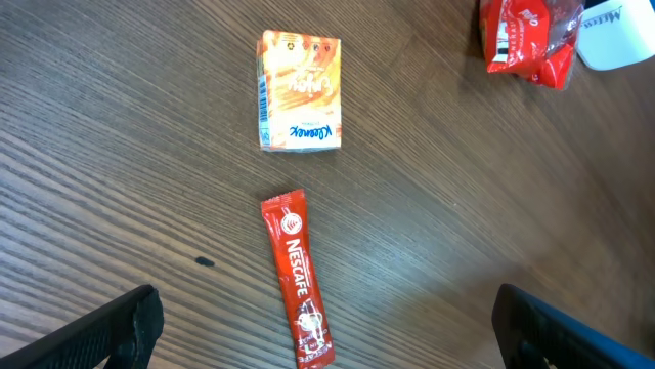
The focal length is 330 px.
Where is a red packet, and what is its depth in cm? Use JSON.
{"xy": [285, 208], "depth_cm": 24.0}
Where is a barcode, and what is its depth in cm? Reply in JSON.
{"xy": [264, 136], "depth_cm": 22.0}
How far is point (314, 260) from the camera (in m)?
0.27
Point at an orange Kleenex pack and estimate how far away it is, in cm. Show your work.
Pixel: (299, 57)
Edges: (298, 33), (300, 150)
Apparent size = √((300 - 298)² + (150 - 33)²) = 117 px
Real size ≈ 7.4 cm
Depth = focal length × real size / apparent size = 330 × 7.4 / 117 = 20.9 cm
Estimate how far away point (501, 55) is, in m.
0.26
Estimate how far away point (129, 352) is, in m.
0.08
